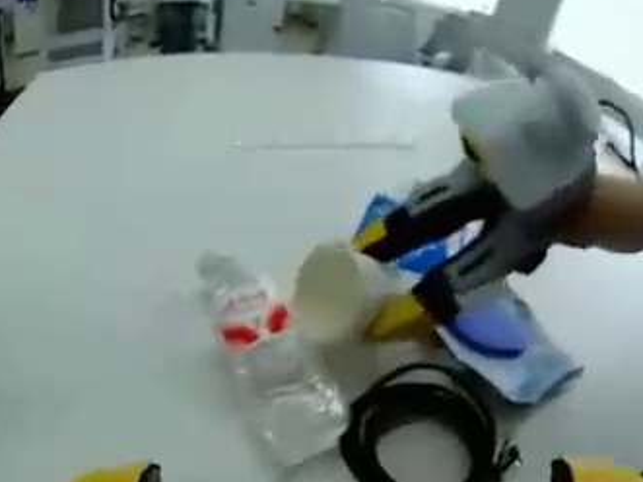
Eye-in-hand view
The surface at [304, 224] is at a depth of 17 inches.
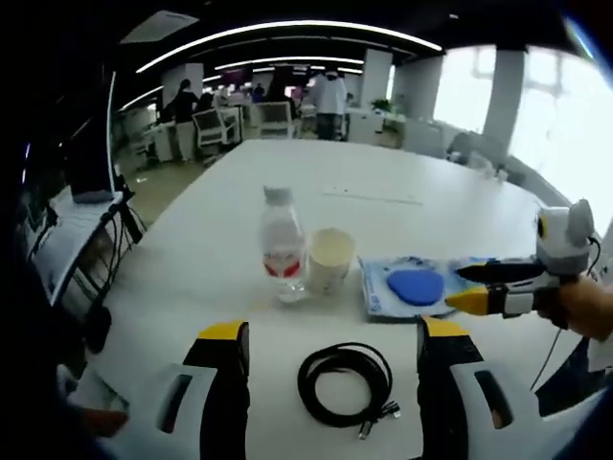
The surface at [420, 162] is at a depth of 35 inches.
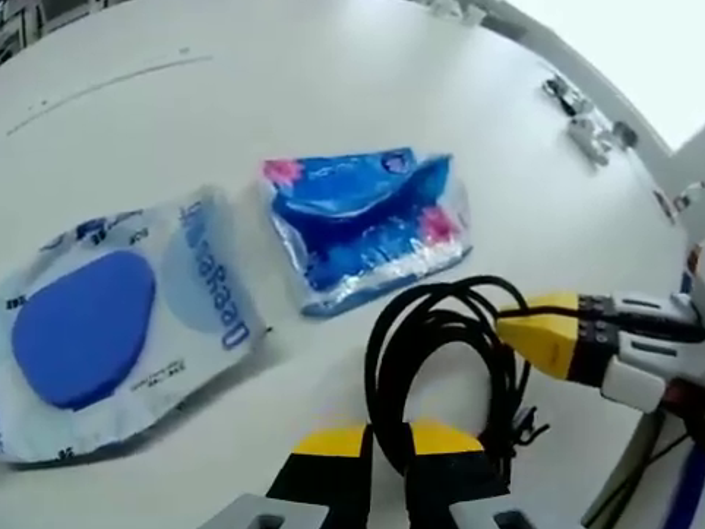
The surface at [584, 437] is at a depth of 7 inches.
